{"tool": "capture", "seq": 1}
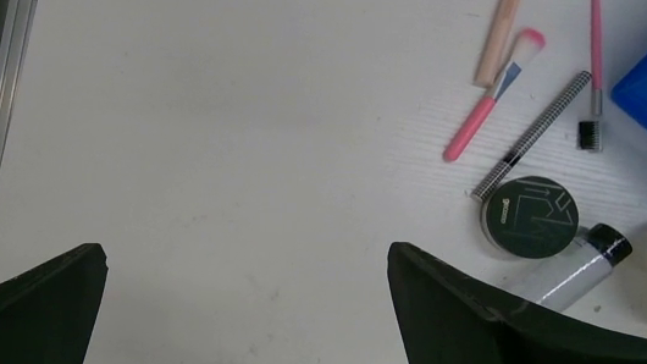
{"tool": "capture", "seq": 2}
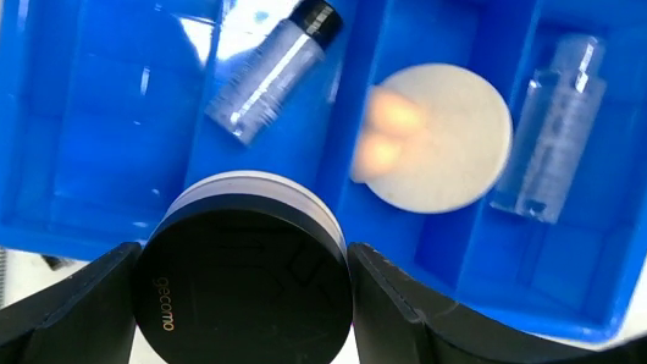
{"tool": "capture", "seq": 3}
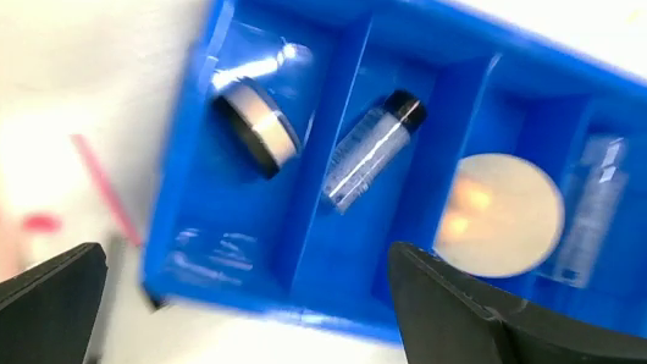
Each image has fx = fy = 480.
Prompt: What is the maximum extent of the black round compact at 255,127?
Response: Around 0.055 meters.

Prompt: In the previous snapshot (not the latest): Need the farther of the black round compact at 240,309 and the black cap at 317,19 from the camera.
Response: The black cap.

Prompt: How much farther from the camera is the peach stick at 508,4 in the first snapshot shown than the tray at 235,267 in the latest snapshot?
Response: 0.058 meters.

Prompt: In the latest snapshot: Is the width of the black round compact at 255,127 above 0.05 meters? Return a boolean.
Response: False

